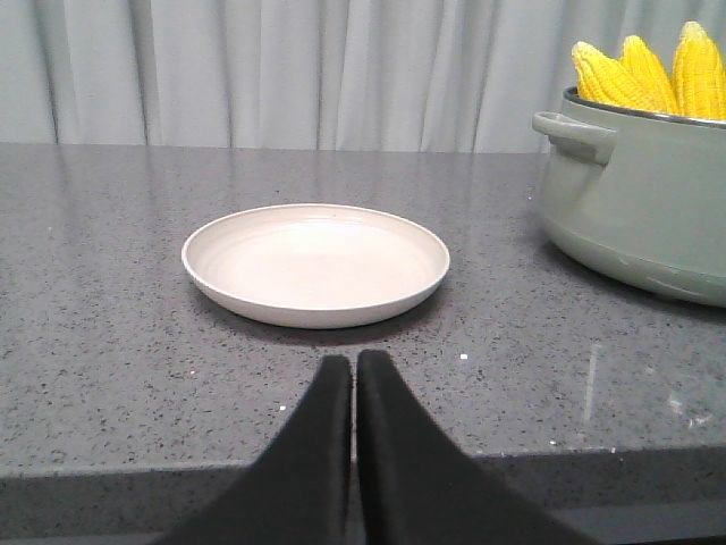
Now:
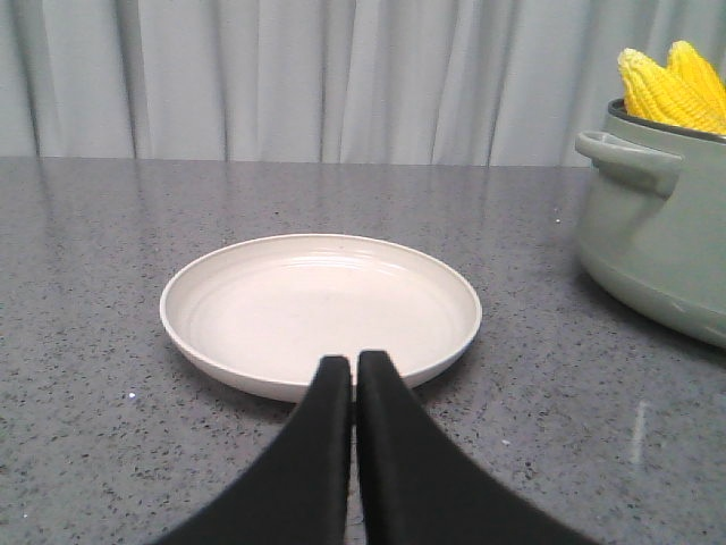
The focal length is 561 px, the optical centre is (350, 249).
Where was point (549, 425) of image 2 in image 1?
[500, 346]
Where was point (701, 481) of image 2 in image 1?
[618, 384]
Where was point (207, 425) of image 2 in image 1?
[223, 344]
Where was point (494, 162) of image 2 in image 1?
[477, 150]
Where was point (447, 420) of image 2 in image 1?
[417, 342]
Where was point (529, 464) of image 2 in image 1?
[480, 371]
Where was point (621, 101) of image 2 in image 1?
[575, 88]
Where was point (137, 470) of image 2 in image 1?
[170, 373]
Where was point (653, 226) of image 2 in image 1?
[595, 190]
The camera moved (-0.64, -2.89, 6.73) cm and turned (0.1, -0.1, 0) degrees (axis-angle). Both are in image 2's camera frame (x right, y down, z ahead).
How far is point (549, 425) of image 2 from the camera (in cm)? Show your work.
In image 1: (500, 346)
Lens distortion: small
Without the rotation = (500, 346) rotated by (-0.1, 0.1, 0) degrees = (501, 347)
Shift in y = 347 - 425 = -78 px
Pixels from centre = 347 - 249 = 98 px
Depth = (focal length * move down - pixels from centre * move ahead) / shift = (561 * (-2.89) - 98 * 6.73) / (-78) = (-1621.29 - 659.54) / (-78) = -2280.83 / (-78) = 29.2 cm
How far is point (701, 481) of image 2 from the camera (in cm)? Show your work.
In image 1: (618, 384)
Lens distortion: small
Without the rotation = (618, 384) rotated by (-0.1, 0.1, 0) degrees = (619, 385)
Shift in y = 385 - 481 = -96 px
Pixels from centre = 385 - 249 = 136 px
Depth = (focal length * move down - pixels from centre * move ahead) / shift = (561 * (-2.89) - 136 * 6.73) / (-96) = (-1621.29 - 915.28) / (-96) = -2536.57 / (-96) = 26.4 cm
